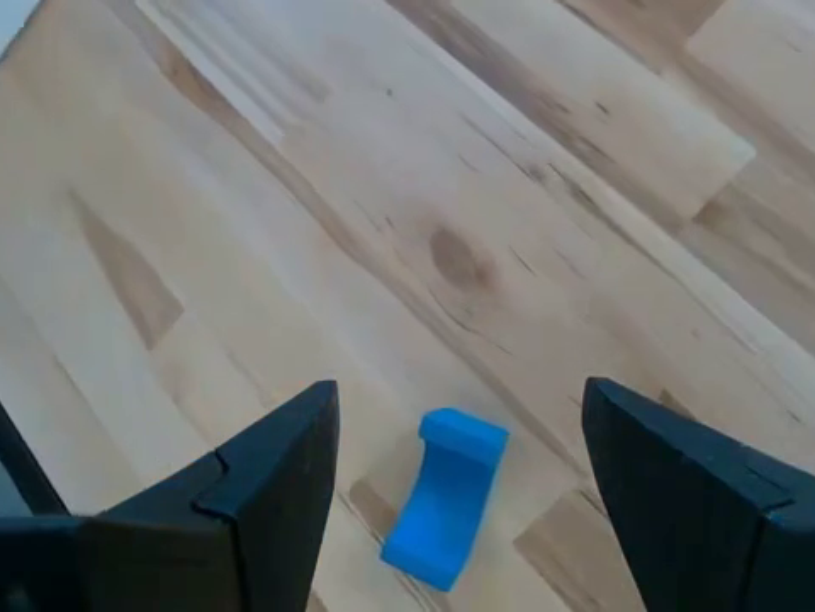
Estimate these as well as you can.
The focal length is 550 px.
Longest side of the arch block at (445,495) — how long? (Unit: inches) About 2.6 inches.
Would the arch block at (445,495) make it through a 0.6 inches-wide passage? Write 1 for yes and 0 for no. 0
